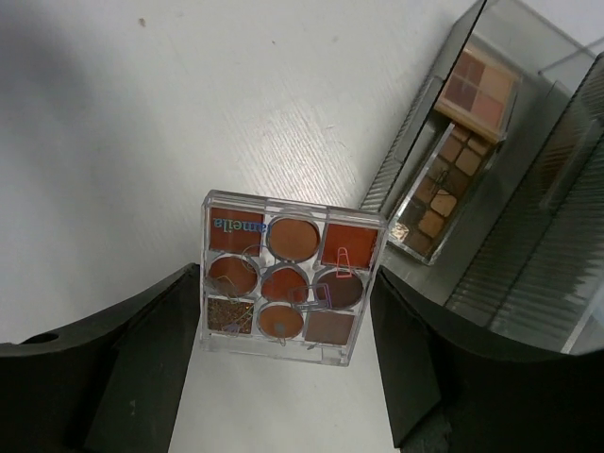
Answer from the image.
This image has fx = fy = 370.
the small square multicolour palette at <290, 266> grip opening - 2.6 in
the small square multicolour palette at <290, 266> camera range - 5.5 in
